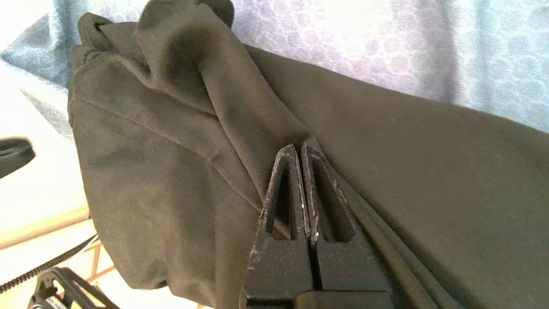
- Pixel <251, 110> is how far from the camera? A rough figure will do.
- 14 cm
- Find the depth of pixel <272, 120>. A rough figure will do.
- 14 cm
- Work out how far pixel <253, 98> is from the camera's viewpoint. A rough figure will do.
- 14 cm
